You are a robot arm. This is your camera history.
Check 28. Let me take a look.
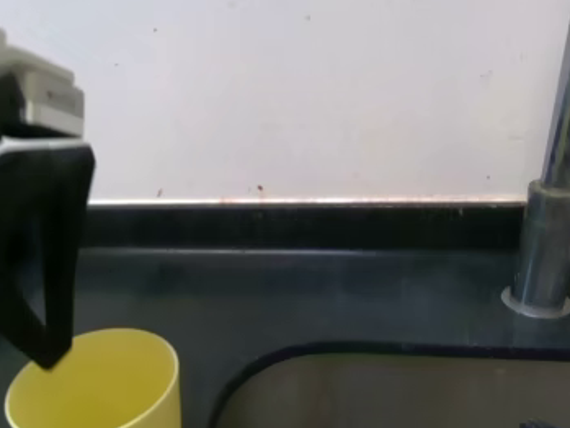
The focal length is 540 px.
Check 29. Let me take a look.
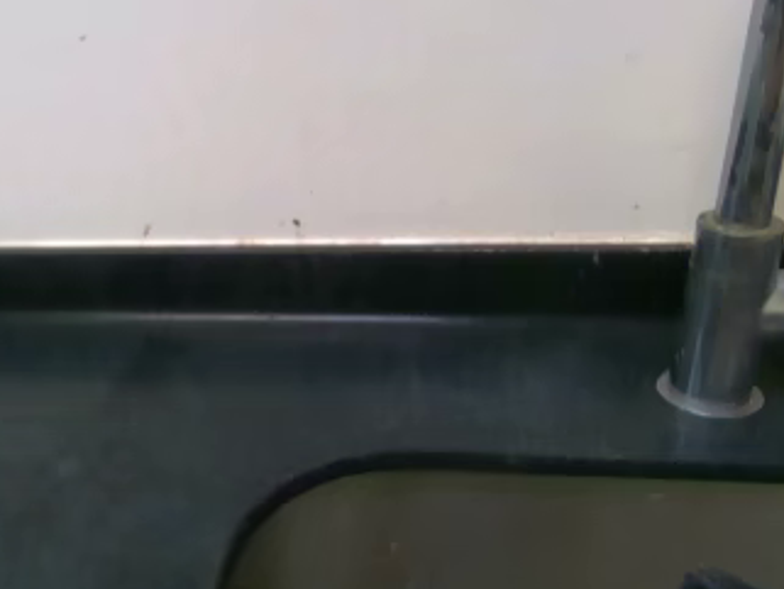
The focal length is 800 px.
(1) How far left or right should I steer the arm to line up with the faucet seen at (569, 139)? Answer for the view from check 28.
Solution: 0.193 m right or so.
